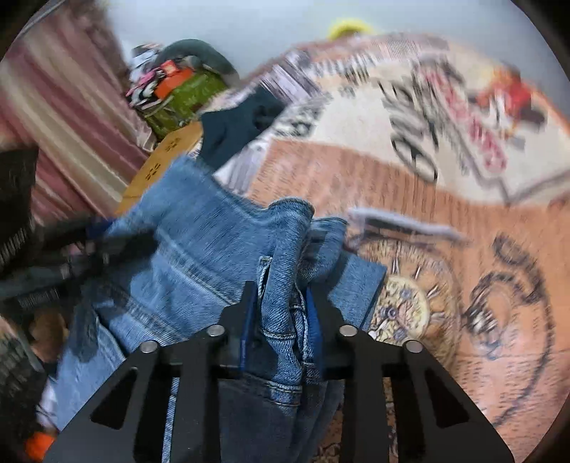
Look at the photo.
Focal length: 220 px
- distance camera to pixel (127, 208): 622 millimetres.
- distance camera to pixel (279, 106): 386 millimetres.
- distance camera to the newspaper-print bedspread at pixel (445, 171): 182 millimetres.
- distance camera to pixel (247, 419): 78 millimetres.
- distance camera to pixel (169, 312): 121 millimetres.
